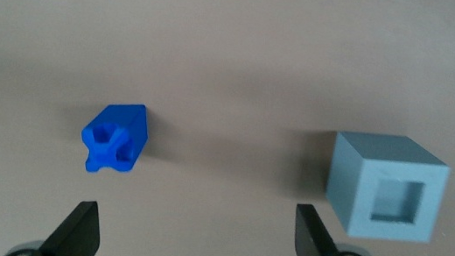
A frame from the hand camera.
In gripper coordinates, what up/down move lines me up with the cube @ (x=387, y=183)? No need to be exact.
3in down.
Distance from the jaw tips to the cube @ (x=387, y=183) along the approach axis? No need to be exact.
Approx. 8in.
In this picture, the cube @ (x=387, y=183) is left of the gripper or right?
Right.
